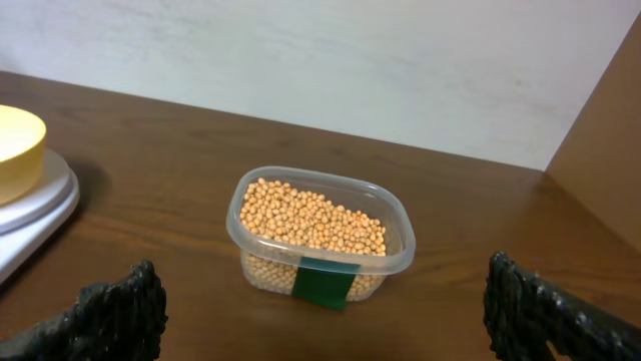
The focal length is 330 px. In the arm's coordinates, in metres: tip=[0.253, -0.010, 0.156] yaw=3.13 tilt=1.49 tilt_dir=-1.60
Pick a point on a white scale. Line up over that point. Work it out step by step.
White scale: pixel (34, 215)
Where the gripper would land: below the image
Gap right in the image ≈ -0.214 m
Gap up in the image ≈ 0.150 m
Image right, in the arm's axes = (cos(yaw), sin(yaw)) = (cos(3.13), sin(3.13)) = (-1.000, 0.012)
Image up, in the arm's axes = (-sin(yaw), cos(yaw)) = (-0.012, -1.000)
Move = gap right × image right + gap up × image up = -0.214 × (-1.000, 0.012) + 0.150 × (-0.012, -1.000) = (0.212, -0.153) m
Target = tip + move = (0.253, -0.010) + (0.212, -0.153) = (0.465, -0.163) m
Length of the move = √(0.212² + (-0.153)²) = 0.261 m
Already lined up (within 0.02 m)? 0.261 ≥ 0.02, so no
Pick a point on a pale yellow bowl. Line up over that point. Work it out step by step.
Pale yellow bowl: pixel (23, 129)
Where the gripper would land: below the image
Gap right in the image ≈ -0.248 m
Gap up in the image ≈ 0.199 m
Image right, in the arm's axes = (cos(yaw), sin(yaw)) = (cos(3.13), sin(3.13)) = (-1.000, 0.012)
Image up, in the arm's axes = (-sin(yaw), cos(yaw)) = (-0.012, -1.000)
Move = gap right × image right + gap up × image up = -0.248 × (-1.000, 0.012) + 0.199 × (-0.012, -1.000) = (0.246, -0.202) m
Target = tip + move = (0.253, -0.010) + (0.246, -0.202) = (0.499, -0.212) m
Length of the move = √(0.246² + (-0.202)²) = 0.318 m
Already lined up (within 0.02 m)? 0.318 ≥ 0.02, so no
